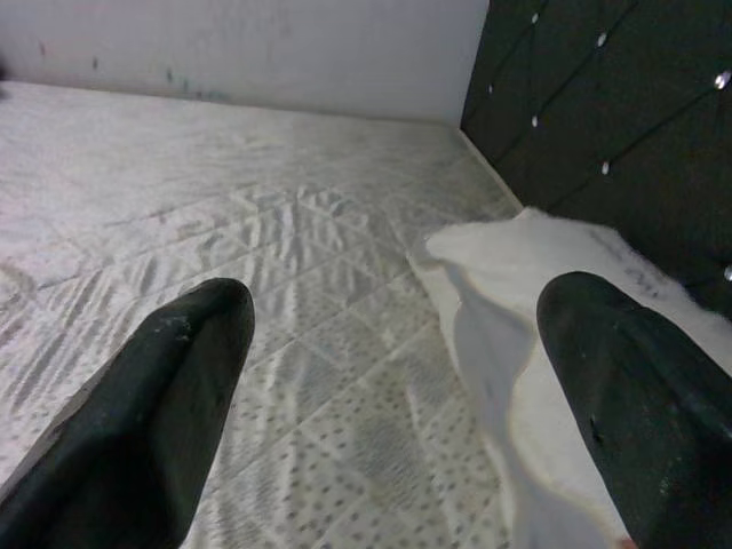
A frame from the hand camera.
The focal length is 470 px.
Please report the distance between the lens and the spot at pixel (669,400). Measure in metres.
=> Looks like 0.063 m.
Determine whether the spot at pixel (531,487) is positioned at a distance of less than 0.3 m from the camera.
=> no
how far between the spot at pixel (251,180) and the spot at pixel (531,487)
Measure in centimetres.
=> approx 74.3 cm
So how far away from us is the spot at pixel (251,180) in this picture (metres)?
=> Close to 0.925 m.
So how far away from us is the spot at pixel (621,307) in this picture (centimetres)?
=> Its depth is about 8.2 cm.
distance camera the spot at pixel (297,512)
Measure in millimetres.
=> About 427 mm from the camera.
